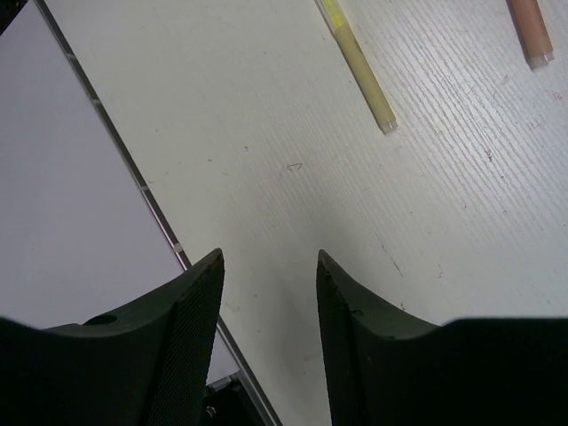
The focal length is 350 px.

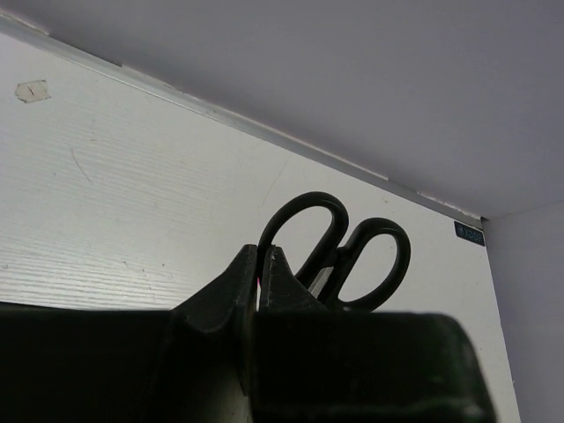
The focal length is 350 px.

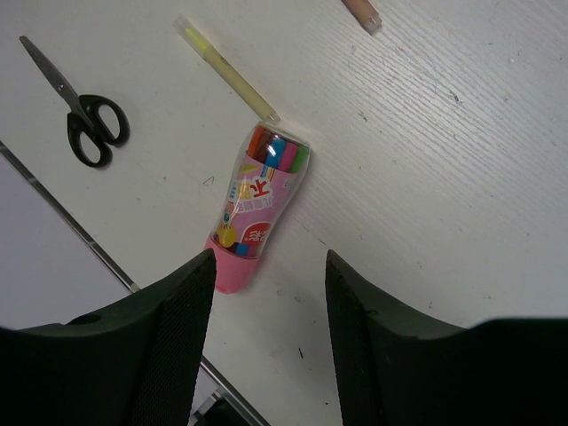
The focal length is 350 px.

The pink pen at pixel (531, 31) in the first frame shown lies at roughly 21.1 cm from the camera.
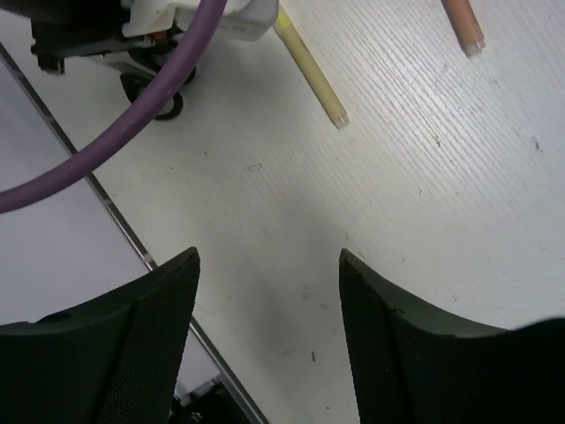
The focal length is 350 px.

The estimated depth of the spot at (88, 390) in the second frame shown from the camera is 3.0 cm.
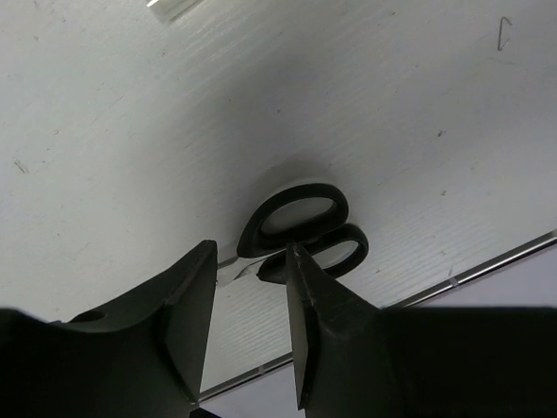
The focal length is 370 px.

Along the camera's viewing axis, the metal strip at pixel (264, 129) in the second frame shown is 49.2 cm out.
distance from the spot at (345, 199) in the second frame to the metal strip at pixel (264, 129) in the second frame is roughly 16.5 cm
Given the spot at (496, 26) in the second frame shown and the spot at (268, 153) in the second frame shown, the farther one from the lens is the spot at (268, 153) in the second frame shown.
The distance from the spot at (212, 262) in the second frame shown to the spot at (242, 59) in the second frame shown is 23.2 cm.
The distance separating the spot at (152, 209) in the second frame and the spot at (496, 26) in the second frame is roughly 39.4 cm.
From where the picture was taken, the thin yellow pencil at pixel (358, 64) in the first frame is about 24.4 cm away.
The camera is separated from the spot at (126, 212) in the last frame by 17.6 cm.
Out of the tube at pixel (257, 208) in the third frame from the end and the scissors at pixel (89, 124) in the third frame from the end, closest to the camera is the tube.
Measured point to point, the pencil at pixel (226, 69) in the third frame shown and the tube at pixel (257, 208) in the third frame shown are 11.8 cm apart.
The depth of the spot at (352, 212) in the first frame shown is 26.4 cm.
